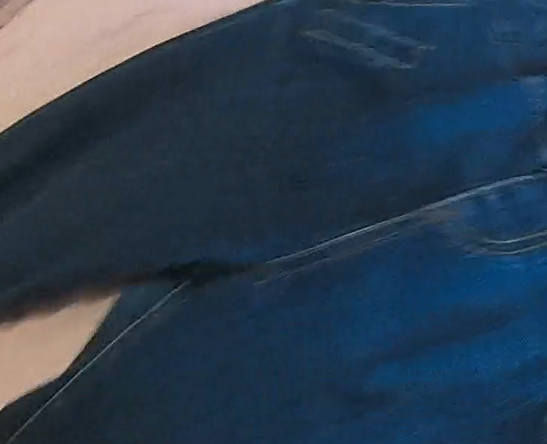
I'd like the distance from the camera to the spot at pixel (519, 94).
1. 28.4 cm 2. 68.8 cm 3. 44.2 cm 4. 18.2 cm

1. 28.4 cm

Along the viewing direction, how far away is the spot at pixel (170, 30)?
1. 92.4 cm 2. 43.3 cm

2. 43.3 cm

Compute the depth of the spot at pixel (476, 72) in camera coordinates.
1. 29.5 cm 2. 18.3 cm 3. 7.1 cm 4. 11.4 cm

1. 29.5 cm

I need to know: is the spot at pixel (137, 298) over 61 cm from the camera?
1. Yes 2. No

2. No

